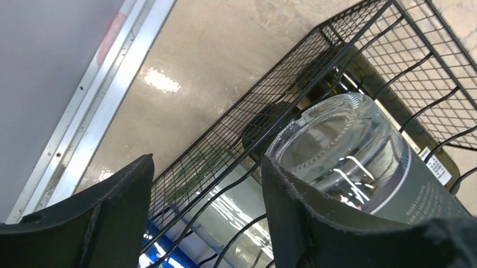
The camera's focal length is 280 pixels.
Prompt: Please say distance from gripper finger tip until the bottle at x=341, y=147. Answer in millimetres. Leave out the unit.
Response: 83

